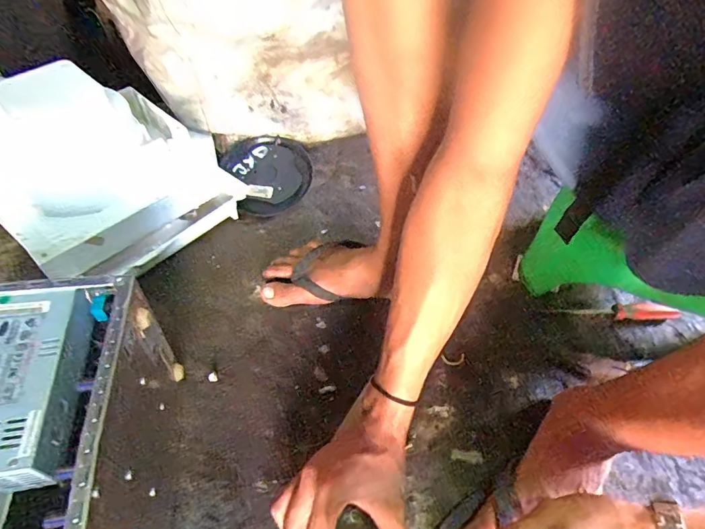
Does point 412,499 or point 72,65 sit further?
point 72,65

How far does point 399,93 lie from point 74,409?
379mm

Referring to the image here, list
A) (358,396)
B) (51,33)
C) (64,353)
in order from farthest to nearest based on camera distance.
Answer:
1. (51,33)
2. (358,396)
3. (64,353)

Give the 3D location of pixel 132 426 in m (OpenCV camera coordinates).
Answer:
(-0.238, 0.176, 0.475)

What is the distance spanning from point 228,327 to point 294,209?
0.722ft

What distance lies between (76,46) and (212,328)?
50.6 cm

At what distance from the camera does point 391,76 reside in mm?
406

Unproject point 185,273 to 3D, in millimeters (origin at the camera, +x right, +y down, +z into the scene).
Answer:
(-231, 13, 605)

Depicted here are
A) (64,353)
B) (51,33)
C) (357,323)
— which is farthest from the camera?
(51,33)

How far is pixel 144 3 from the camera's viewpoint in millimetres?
575

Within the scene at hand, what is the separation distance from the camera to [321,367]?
538 millimetres

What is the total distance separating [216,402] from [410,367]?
0.241 meters

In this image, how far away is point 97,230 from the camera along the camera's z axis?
0.539m

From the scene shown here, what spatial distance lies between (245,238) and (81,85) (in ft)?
0.917

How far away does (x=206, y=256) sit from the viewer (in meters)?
0.631

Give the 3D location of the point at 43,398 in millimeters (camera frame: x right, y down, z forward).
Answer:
(-216, 93, 306)

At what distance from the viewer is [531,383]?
0.535 m

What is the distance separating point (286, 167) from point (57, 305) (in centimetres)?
43.9

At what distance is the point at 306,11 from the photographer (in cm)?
58.2

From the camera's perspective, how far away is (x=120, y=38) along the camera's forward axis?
72.4cm

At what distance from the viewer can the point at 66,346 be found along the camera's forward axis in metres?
0.337

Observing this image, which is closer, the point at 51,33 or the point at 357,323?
the point at 357,323

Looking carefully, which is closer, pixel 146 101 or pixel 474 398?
pixel 474 398
